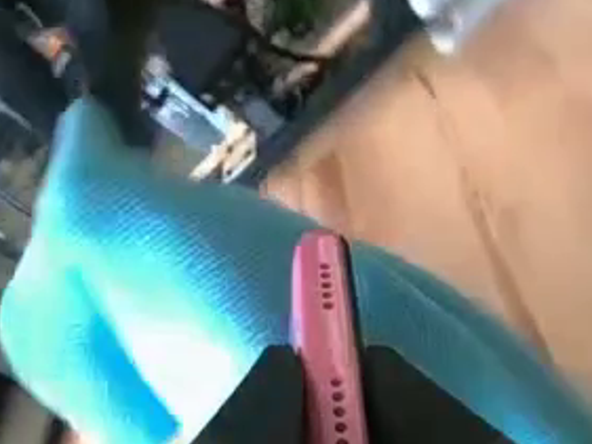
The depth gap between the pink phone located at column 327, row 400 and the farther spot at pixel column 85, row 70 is 106 mm.
